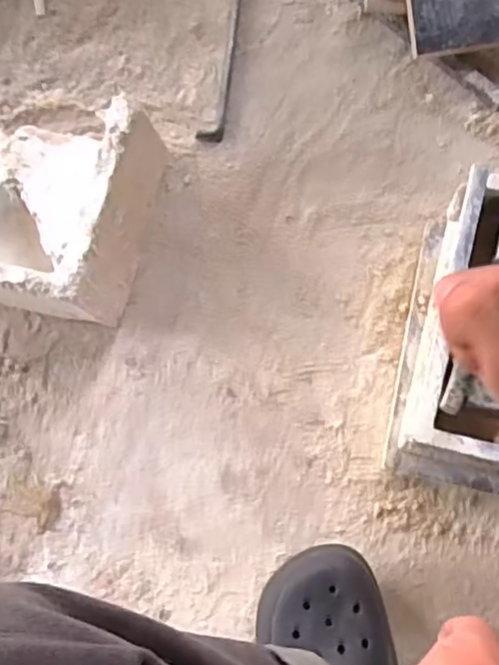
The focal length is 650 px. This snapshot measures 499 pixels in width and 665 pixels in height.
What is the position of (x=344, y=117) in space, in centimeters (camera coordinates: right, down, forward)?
(10.2, -22.6, 69.2)

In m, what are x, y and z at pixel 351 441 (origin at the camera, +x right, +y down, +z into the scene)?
(0.100, 0.106, 0.618)

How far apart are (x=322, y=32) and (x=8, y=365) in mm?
483

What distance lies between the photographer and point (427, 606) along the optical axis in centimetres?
57.4

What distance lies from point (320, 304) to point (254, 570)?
264 millimetres

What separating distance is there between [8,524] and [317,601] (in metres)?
0.315

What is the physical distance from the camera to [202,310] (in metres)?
0.660

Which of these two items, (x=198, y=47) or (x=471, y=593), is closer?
(x=471, y=593)

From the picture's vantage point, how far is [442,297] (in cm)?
32.5

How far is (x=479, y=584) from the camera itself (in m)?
0.571

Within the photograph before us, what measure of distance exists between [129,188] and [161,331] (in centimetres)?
13.9

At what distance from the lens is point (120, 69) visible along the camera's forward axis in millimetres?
743

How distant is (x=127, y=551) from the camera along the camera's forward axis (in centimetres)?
61.3

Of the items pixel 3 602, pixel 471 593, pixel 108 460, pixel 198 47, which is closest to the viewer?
pixel 3 602

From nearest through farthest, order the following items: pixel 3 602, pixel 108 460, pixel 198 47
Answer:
pixel 3 602 → pixel 108 460 → pixel 198 47

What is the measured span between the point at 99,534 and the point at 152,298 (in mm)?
237

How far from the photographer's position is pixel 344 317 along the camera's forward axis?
25.35 inches

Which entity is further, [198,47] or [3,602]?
[198,47]

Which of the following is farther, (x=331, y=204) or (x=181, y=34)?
(x=181, y=34)

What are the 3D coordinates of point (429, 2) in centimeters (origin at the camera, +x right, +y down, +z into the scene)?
(18.2, -33.0, 65.8)

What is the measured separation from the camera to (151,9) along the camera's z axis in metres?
0.755

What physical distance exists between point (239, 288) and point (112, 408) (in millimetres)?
173

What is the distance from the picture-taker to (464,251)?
0.508m
